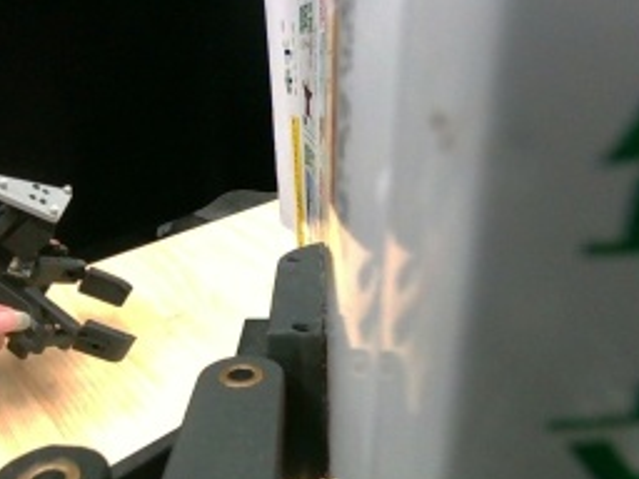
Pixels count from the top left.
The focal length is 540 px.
<question>Pixel column 170, row 175 to pixel column 143, row 148, how far?
1. 0.09 meters
2. 0.19 meters
3. 0.14 meters</question>
<answer>3</answer>
<question>Pixel column 103, row 143 to pixel column 128, row 43, how far?
1. 0.27 meters
2. 0.06 meters
3. 0.12 meters
4. 0.03 meters</question>
<answer>1</answer>
<question>Pixel column 240, row 367 to pixel column 258, row 213, how far?
1. 0.63 meters
2. 1.21 meters
3. 2.34 meters</question>
<answer>1</answer>
<question>Tell me how far into the scene pixel column 258, row 213 sits, measured from the camera.
1. 0.71 meters
2. 0.35 meters
3. 1.45 meters
4. 2.97 meters</question>
<answer>1</answer>
<question>Determine whether pixel column 143, row 148 is positioned at a distance of less than 1 meter from the camera.
1. No
2. Yes</question>
<answer>1</answer>
<question>Give the depth of pixel column 128, row 43 relative to the camera.
1. 1.39 meters
2. 0.71 meters
3. 0.99 meters</question>
<answer>1</answer>
<question>Which one is deeper in the image, pixel column 170, row 175 or pixel column 240, row 367?
1. pixel column 170, row 175
2. pixel column 240, row 367</question>
<answer>1</answer>
<question>How far does pixel column 103, row 143 lie from the point of view of this shot?
1. 1.46 meters
2. 2.74 meters</question>
<answer>1</answer>
